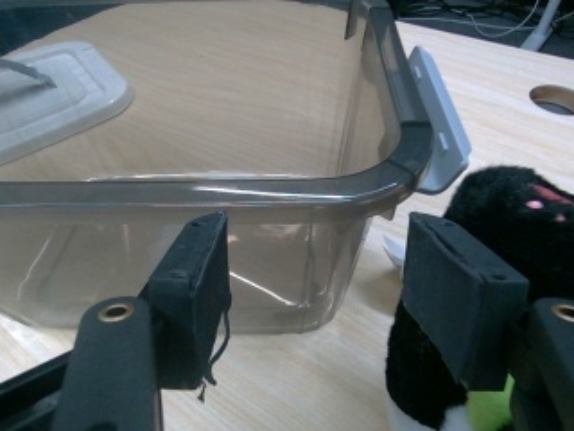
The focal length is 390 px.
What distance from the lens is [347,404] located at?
0.193 metres

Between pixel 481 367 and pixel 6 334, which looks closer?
pixel 481 367

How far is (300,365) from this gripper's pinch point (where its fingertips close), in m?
0.119

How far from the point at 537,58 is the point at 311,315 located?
392 mm

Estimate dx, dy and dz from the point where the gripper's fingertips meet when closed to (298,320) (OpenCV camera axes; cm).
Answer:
(-0.1, 4.9, 9.3)

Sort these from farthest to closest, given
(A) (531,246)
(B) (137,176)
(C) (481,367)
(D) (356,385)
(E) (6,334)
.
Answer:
(B) (137,176) → (E) (6,334) → (D) (356,385) → (A) (531,246) → (C) (481,367)

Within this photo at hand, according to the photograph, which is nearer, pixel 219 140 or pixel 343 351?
pixel 343 351

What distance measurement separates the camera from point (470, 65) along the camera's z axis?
0.404m

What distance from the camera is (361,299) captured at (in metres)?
0.231

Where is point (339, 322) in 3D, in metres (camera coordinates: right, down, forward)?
(0.030, 0.061, 0.222)

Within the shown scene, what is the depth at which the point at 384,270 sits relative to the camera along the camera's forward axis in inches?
9.59

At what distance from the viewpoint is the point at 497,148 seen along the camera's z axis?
317mm

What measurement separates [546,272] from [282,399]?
0.487ft

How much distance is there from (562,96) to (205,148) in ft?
1.099

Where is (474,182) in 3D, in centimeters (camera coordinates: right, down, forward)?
(4.9, -0.9, 10.2)

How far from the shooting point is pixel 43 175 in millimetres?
309

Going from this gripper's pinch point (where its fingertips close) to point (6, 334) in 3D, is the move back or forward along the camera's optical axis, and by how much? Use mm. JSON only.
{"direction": "forward", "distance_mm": 108}

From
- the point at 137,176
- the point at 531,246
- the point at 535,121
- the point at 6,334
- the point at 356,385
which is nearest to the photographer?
the point at 531,246

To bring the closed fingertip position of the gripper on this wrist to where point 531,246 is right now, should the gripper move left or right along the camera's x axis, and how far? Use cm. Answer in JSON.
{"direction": "right", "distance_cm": 5.3}

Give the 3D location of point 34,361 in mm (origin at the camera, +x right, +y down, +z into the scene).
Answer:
(-138, 80, 210)

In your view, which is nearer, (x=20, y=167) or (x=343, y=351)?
(x=343, y=351)

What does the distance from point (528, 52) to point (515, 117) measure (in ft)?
0.426

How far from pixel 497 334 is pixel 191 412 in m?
0.167

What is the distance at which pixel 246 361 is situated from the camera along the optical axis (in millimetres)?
208

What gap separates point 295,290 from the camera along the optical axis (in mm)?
175

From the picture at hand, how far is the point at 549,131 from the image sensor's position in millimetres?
329

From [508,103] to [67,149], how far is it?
395 mm
